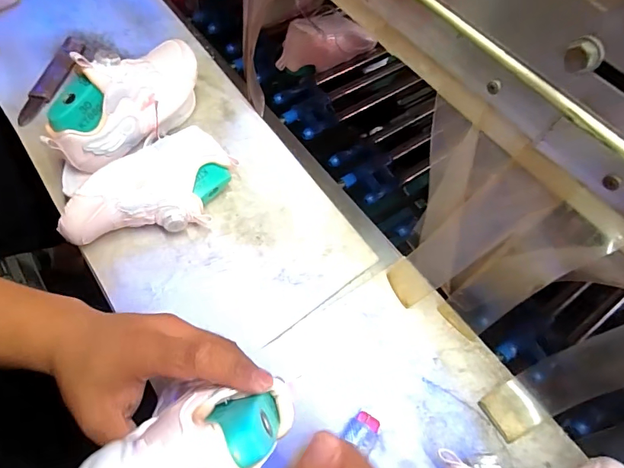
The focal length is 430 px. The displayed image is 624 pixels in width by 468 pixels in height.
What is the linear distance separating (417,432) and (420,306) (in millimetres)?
123

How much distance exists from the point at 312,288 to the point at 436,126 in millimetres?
201

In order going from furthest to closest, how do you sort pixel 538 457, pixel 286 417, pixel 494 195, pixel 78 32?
pixel 78 32 > pixel 538 457 > pixel 494 195 > pixel 286 417

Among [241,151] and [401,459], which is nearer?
[401,459]

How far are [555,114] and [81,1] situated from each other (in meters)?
0.705

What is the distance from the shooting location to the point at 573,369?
1.316ft

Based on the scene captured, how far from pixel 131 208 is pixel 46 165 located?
0.179 m

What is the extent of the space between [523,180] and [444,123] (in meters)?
0.101

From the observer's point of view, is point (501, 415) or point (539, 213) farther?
point (501, 415)

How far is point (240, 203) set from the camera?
502 millimetres

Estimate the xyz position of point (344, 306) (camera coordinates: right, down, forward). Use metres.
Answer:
(0.033, 0.075, 0.455)

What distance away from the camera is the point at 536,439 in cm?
41.1

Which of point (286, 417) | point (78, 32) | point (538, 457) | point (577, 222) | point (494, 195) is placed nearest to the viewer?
point (286, 417)

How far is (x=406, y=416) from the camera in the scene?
16.07 inches

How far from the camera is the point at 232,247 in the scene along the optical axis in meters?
0.471

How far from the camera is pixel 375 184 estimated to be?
2.001 ft

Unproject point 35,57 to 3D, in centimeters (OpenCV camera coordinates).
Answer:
(-38.2, -24.3, 57.2)

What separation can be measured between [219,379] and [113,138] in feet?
1.059

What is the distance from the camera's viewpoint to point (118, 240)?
456 mm

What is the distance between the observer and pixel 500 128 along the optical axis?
330 millimetres

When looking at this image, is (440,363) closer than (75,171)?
Yes

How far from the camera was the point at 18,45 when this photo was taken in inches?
23.13

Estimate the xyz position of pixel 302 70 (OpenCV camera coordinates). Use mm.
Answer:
(-15, -259, 685)
